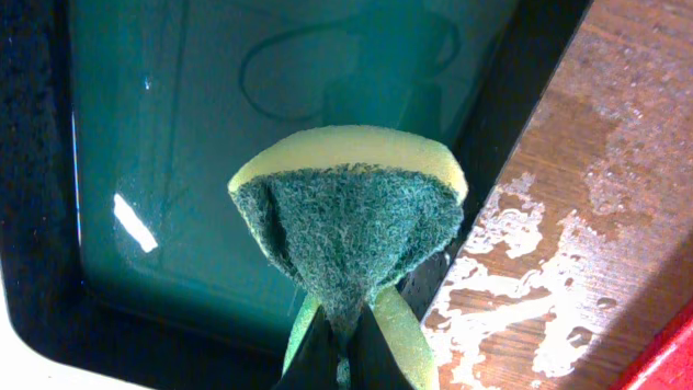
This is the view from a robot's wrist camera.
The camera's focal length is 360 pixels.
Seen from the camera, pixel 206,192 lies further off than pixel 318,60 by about 3.1 cm.
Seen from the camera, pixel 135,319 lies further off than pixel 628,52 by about 7.4 cm.
